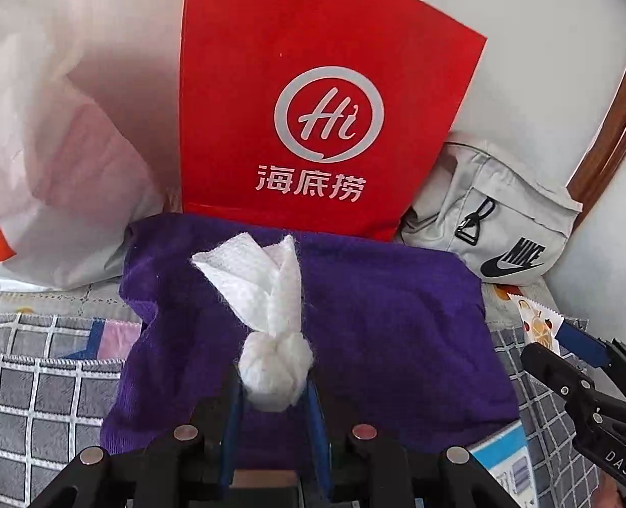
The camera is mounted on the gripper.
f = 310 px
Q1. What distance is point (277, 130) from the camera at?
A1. Approximately 22.5 cm.

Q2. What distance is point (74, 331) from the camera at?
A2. Approximately 19.7 cm.

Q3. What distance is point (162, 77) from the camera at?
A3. Approximately 25.4 cm.

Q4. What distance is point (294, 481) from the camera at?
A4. Approximately 13.5 cm.

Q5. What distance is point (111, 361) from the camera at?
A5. Approximately 19.6 cm.

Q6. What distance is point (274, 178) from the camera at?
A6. Approximately 25.8 cm.

